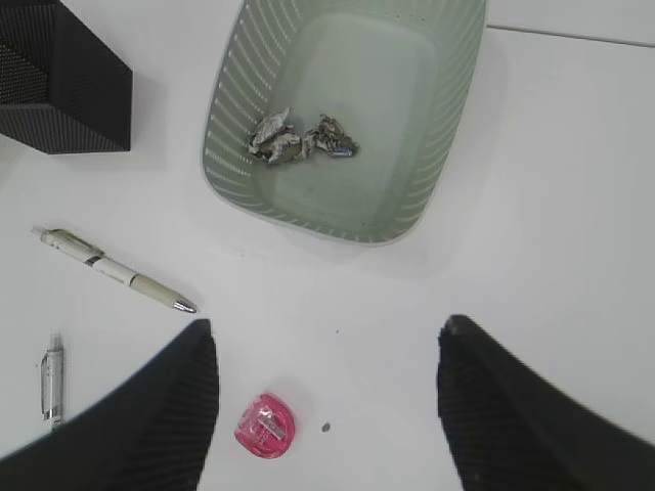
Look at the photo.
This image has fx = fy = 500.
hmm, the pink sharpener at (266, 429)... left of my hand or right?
left
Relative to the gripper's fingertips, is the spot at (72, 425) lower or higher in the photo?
Lower.
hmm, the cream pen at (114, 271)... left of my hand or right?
left
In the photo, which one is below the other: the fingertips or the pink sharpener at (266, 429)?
The pink sharpener at (266, 429).
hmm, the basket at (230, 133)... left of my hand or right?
left
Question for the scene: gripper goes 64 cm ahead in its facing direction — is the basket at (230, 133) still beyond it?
No.
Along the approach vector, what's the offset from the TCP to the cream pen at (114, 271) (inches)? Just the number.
9.8
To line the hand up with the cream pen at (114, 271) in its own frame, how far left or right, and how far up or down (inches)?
6.3 to the left, 4.8 down
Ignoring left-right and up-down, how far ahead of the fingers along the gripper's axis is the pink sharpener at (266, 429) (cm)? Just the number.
17.3
